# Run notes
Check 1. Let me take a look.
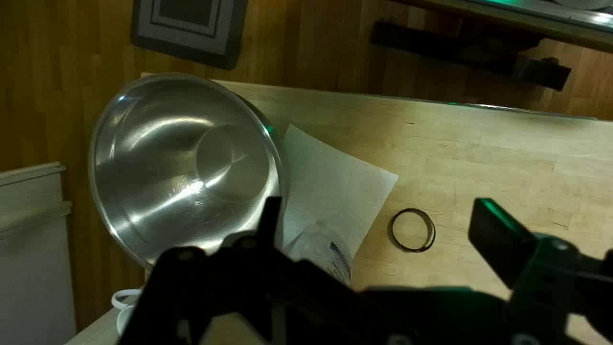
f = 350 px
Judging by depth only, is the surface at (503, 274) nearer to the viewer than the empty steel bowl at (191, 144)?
Yes
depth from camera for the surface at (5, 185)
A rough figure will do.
~157 cm
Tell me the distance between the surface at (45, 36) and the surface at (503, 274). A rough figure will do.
~218 cm
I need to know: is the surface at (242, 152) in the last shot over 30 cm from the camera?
Yes
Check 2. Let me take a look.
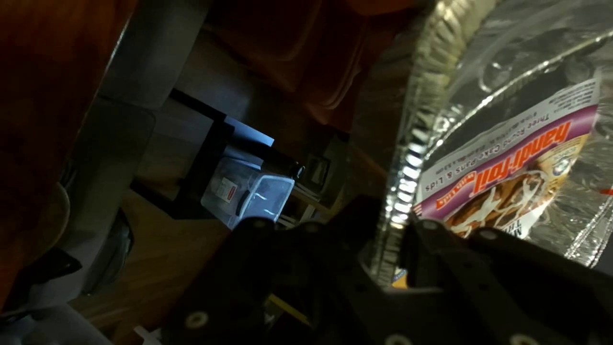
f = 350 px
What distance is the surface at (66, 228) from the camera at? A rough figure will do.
~116 cm
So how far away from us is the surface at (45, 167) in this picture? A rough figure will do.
~37 cm
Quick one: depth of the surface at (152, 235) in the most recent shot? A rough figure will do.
~213 cm
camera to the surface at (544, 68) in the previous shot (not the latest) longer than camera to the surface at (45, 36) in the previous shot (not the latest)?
No
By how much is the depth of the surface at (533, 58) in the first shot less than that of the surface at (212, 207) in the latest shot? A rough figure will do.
48 cm
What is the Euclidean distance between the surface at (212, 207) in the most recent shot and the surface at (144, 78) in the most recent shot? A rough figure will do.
~70 cm
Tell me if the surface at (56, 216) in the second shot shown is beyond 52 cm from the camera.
Yes
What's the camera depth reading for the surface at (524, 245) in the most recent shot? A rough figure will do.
~11 cm
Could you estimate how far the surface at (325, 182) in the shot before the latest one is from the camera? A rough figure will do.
~51 cm
